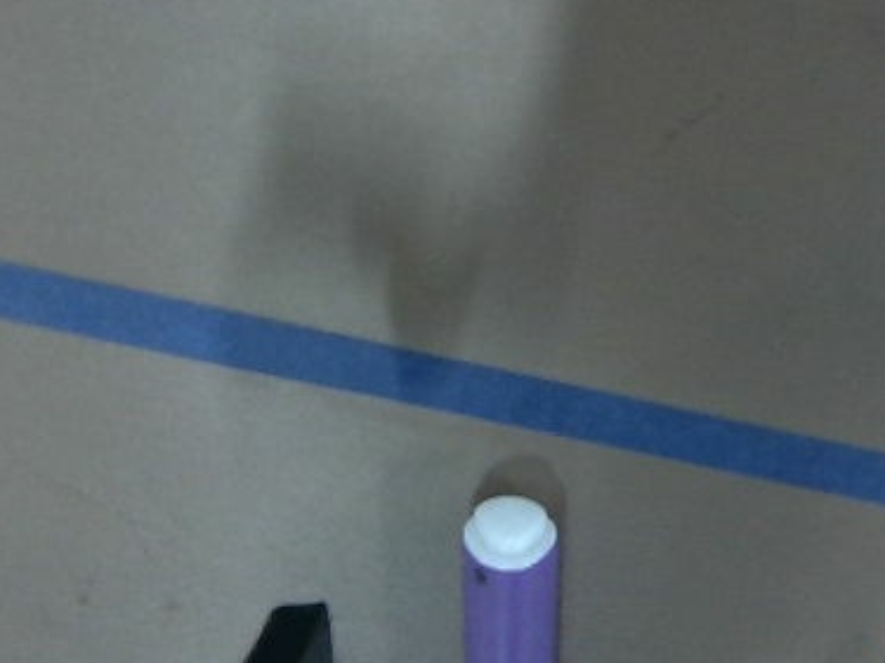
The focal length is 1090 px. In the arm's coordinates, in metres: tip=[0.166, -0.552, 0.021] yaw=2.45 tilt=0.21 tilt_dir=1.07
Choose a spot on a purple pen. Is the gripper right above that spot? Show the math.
Purple pen: at (508, 534)
Going straight down, the gripper lands at: (631, 511)
Offset right in the image ≈ -0.021 m
Offset up in the image ≈ 0.003 m
Image right, in the arm's axes = (cos(yaw), sin(yaw)) = (cos(2.45), sin(2.45)) = (-0.770, 0.638)
Image up, in the arm's axes = (-sin(yaw), cos(yaw)) = (-0.638, -0.770)
Move = offset right * image right + offset up * image up = -0.021 * (-0.770, 0.638) + 0.003 * (-0.638, -0.770) = (0.014, -0.016) m
New position = tip + move = (0.166, -0.552) + (0.014, -0.016) = (0.180, -0.568) m
Distance to move = sqrt(0.014^2 + (-0.016)^2) = 0.021 m
Lined up (within 0.02 m)? 0.021 >= 0.02, so no
